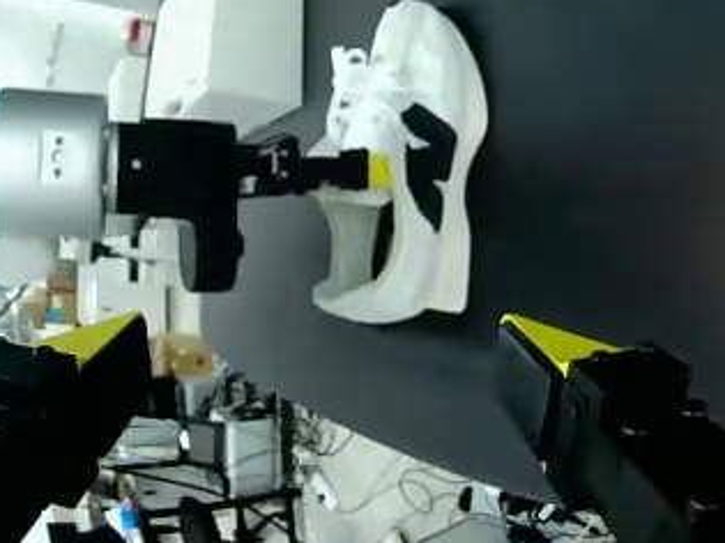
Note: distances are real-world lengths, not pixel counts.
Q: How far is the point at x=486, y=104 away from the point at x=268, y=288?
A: ~17.3in
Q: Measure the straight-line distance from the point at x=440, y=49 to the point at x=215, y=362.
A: ~111.5in
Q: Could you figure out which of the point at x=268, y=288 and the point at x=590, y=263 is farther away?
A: the point at x=268, y=288
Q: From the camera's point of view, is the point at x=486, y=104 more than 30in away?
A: nope
